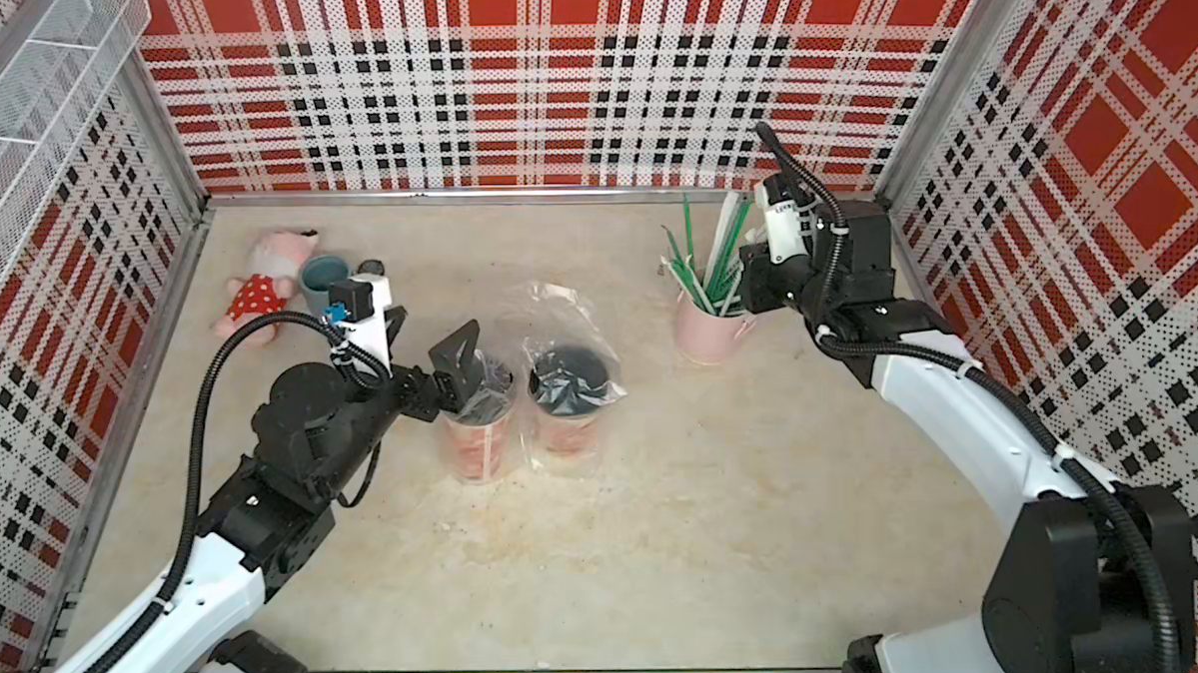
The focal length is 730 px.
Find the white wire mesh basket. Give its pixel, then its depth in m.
(13, 131), 0.775 m
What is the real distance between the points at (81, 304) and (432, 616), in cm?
60.7
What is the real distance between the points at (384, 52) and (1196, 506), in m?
1.083
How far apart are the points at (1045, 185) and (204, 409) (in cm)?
99.9
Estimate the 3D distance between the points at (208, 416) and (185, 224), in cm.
74.1
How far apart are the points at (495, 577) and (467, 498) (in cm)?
10.0
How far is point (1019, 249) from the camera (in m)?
0.969
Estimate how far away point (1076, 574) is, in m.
0.426
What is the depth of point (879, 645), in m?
0.651
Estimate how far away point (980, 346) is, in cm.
104.7
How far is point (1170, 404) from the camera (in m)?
0.747
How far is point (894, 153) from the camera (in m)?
1.203
